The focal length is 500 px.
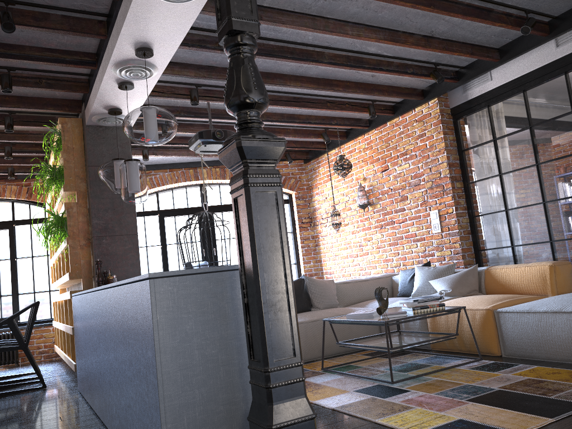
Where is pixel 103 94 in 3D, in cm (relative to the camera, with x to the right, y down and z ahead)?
(-149, -101, 404)

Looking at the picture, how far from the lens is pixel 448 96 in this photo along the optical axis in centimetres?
567

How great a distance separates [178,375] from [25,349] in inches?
138

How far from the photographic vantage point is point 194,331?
1891 millimetres

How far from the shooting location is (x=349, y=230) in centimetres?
715

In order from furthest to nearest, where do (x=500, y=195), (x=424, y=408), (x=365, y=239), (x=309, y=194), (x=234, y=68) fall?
(x=309, y=194), (x=365, y=239), (x=500, y=195), (x=424, y=408), (x=234, y=68)

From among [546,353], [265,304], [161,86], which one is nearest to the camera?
[265,304]

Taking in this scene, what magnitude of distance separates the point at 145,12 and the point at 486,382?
2997 mm

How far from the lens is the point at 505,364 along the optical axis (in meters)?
3.38

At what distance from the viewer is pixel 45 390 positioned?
453 cm

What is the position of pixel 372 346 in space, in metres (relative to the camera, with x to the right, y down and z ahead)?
(0.61, 0.90, 3.47)

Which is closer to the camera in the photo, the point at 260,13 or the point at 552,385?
the point at 552,385

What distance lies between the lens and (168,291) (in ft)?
6.13

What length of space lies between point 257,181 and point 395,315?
80.6 inches

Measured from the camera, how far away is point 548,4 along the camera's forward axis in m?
4.06

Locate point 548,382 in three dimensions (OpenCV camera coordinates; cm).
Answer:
(149, 93, 281)

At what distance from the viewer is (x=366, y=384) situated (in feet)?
10.7

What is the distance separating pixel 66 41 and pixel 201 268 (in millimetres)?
2736

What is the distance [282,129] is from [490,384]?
441 cm

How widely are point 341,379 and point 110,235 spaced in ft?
8.27

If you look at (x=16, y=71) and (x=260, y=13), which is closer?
(x=260, y=13)

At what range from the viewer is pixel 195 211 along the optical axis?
26.1ft

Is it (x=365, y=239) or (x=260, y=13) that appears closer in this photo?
(x=260, y=13)
